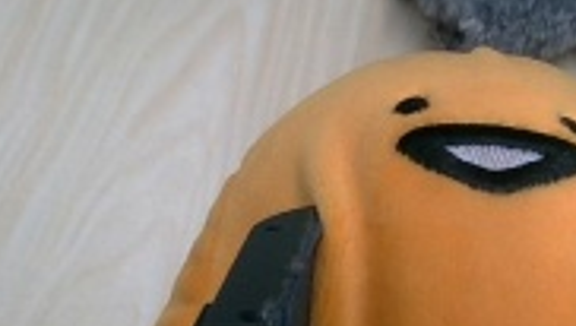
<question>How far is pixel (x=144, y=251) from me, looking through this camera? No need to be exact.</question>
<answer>About 223 mm.</answer>
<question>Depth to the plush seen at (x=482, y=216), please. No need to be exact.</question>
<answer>About 89 mm.</answer>
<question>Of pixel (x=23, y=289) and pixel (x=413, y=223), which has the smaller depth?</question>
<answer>Pixel (x=413, y=223).</answer>
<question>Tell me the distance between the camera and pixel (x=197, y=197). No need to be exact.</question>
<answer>About 232 mm.</answer>
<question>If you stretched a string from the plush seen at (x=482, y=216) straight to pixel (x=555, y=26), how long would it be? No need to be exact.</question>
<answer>About 153 mm.</answer>
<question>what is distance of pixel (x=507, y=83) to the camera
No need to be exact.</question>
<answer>About 123 mm.</answer>
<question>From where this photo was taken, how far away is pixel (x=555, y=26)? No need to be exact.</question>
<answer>About 219 mm.</answer>
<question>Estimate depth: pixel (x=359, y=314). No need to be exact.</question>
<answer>About 87 mm.</answer>
